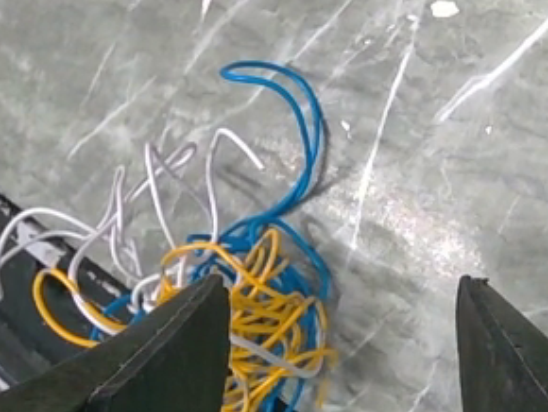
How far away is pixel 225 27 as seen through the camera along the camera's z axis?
25.7 centimetres

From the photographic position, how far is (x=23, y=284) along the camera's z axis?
31.5 cm

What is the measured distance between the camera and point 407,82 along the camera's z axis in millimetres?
218

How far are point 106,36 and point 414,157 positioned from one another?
0.136m

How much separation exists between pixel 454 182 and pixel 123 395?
141 millimetres

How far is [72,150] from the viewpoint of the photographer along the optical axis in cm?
30.0

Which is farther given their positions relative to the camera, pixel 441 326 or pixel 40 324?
pixel 40 324

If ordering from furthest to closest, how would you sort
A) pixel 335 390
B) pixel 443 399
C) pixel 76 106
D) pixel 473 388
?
1. pixel 76 106
2. pixel 335 390
3. pixel 443 399
4. pixel 473 388

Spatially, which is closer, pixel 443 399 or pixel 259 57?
pixel 443 399

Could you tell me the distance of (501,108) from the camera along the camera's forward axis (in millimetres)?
201

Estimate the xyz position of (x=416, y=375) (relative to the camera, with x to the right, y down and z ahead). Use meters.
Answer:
(0.042, 0.050, 0.216)

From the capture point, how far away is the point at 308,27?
0.238 metres

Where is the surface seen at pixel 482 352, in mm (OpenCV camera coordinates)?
(31, 22, 108)

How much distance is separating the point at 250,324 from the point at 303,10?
0.337 feet

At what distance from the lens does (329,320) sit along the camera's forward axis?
233 millimetres

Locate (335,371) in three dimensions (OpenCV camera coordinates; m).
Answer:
(0.020, 0.052, 0.232)

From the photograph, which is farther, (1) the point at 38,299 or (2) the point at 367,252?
(1) the point at 38,299

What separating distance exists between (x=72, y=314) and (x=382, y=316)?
0.437ft

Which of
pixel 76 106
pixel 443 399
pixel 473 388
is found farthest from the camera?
pixel 76 106

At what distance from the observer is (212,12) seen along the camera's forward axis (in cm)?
26.0

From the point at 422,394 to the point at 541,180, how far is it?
72 millimetres

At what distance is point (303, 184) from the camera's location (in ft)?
0.756

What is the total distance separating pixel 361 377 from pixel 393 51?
99 millimetres
